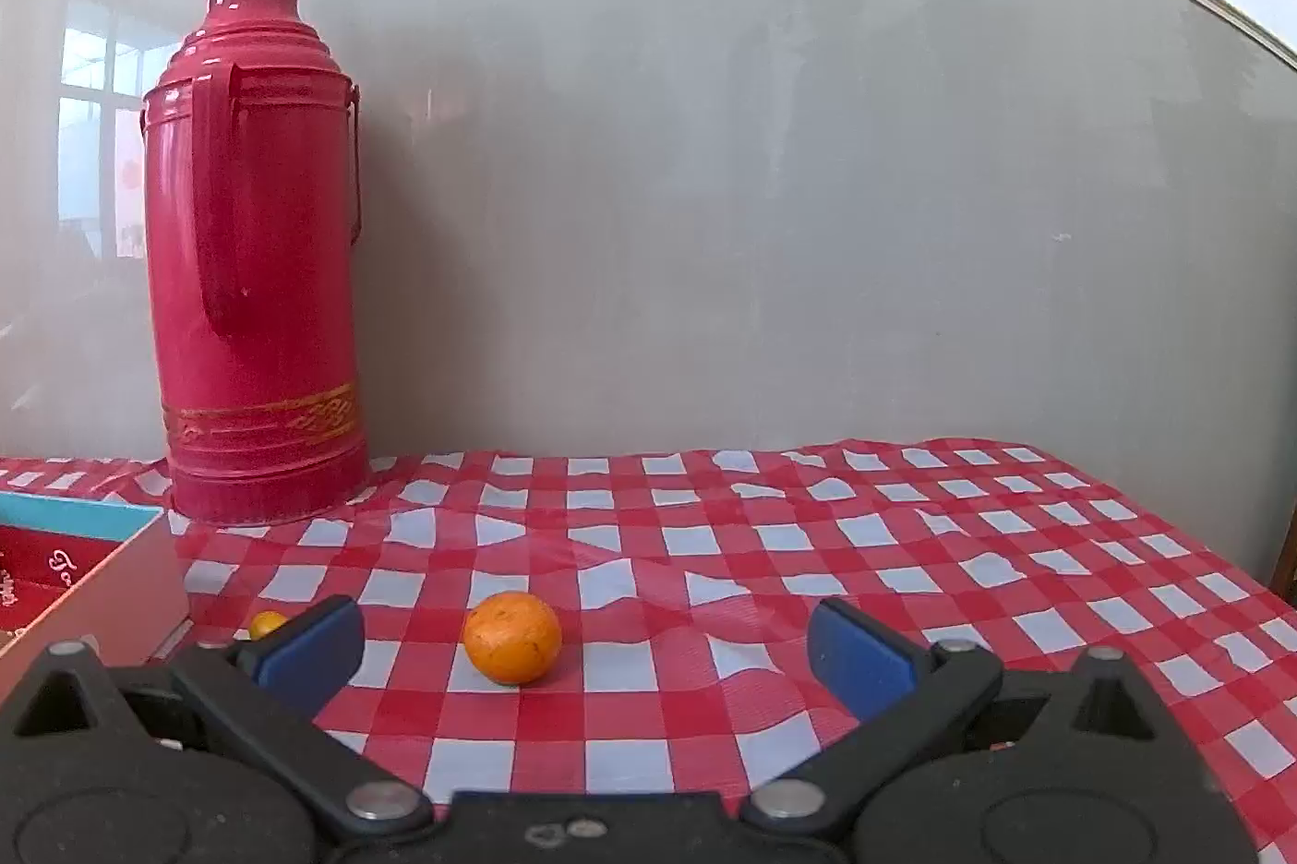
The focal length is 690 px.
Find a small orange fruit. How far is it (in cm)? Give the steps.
Pixel: (510, 637)
Endpoints: (477, 669), (550, 606)
Apparent span = sqrt((550 - 477)**2 + (669 - 606)**2) = 96 px
Actual span ~ 3.9 cm
Distance from the camera = focal length * actual span / apparent span = 690 * 3.9 / 96 = 28.0 cm
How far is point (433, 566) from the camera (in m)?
0.364
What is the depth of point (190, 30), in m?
0.439
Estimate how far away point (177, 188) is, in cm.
33.7
